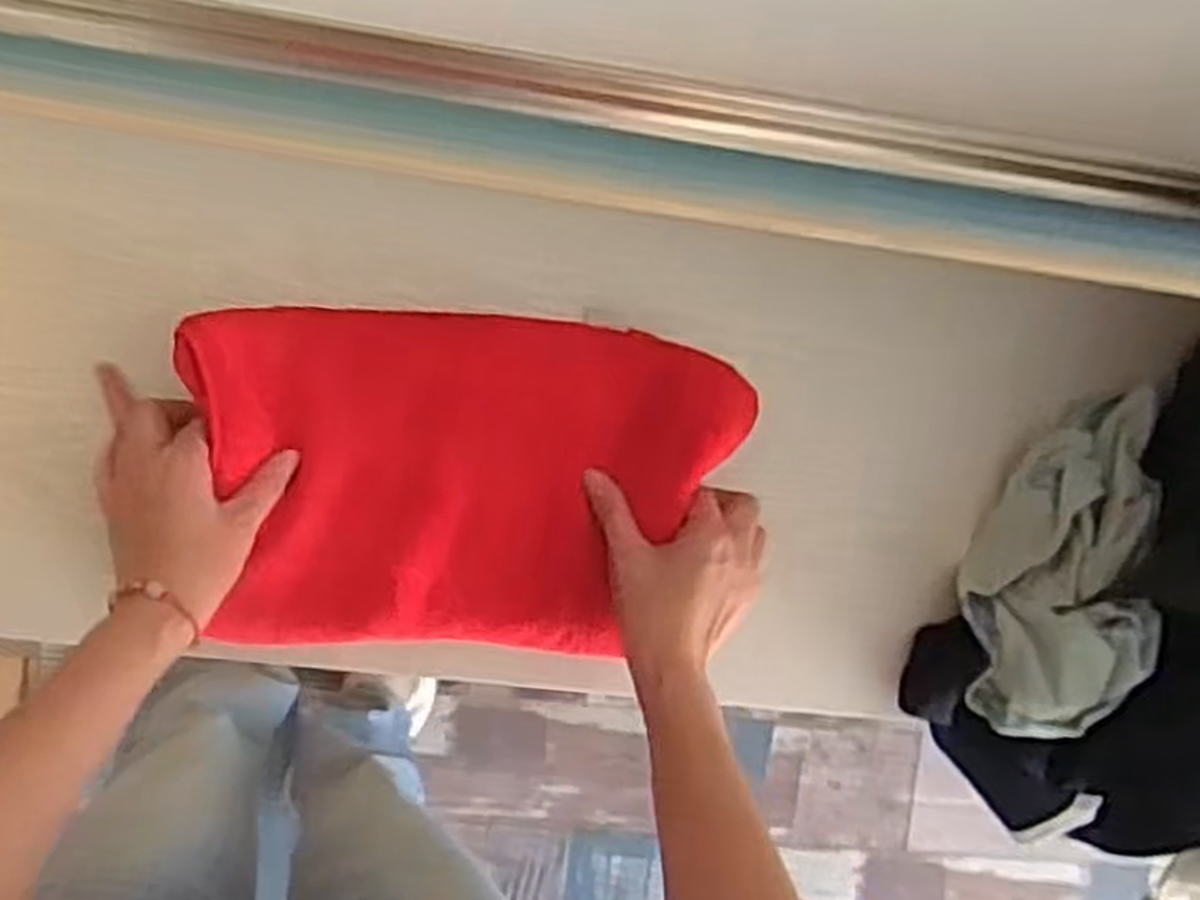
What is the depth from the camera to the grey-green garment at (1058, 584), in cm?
63.5
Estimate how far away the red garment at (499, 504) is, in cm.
58.7
